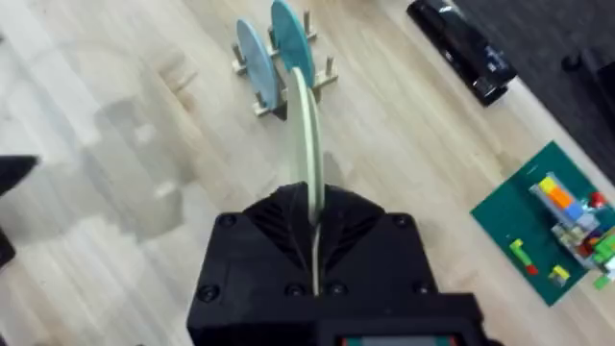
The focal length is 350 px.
Q: Looking at this photo, is the table located at (114, 192) farther from the camera than the surface at (553, 33)? Yes or no?
A: no
Q: What is the depth value of the surface at (89, 41)? Answer in a sentence.
A: The surface at (89, 41) sits 50.5 cm from the camera.
Q: What's the distance between the surface at (187, 131) and the table located at (114, 192)? Answer in a sentence.
A: The surface at (187, 131) and the table located at (114, 192) are 12.8 cm apart.
